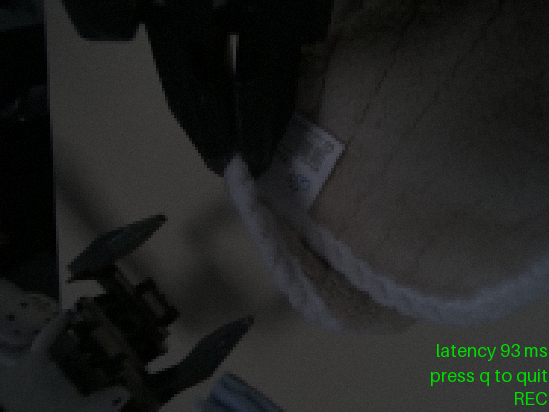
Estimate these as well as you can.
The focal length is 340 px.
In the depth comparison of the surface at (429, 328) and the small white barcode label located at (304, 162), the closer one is the small white barcode label located at (304, 162).
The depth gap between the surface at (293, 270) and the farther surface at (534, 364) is 6 centimeters.
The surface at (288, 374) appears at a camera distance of 31 centimeters.
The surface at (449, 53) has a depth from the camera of 9 centimeters.
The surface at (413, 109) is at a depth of 10 centimeters.
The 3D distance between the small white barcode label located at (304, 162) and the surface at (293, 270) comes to 4 centimeters.
